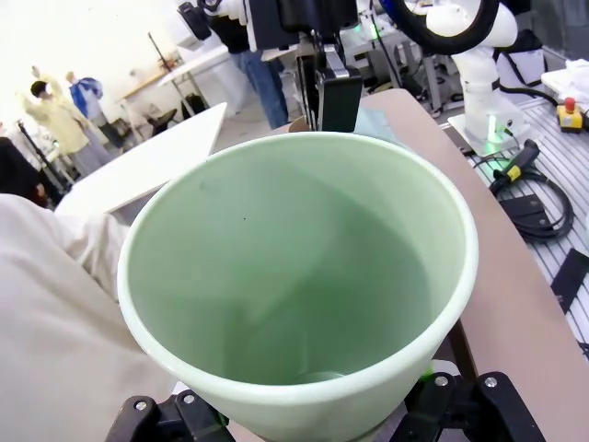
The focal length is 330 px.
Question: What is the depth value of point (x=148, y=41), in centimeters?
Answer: 402.0 centimeters

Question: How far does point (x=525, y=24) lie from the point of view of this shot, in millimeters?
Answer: 1890 millimeters

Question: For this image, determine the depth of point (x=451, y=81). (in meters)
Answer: 2.598 meters

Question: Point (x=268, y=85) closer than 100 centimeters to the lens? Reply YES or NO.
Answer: NO

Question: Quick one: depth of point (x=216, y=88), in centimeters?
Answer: 377.4 centimeters

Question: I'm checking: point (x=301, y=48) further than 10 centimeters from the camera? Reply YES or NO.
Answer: YES

